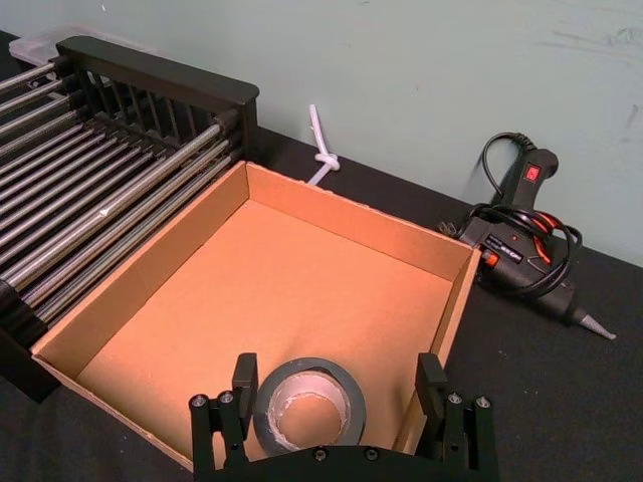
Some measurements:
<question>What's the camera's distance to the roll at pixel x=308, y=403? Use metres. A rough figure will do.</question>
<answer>0.24 m</answer>
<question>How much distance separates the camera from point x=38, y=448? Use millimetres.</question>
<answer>214 mm</answer>
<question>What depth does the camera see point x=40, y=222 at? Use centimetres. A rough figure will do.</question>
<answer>32 cm</answer>
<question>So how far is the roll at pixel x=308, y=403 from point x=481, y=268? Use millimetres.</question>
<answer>158 mm</answer>
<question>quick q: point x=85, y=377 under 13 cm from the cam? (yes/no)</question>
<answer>no</answer>
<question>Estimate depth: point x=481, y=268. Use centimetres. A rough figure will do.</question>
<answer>29 cm</answer>
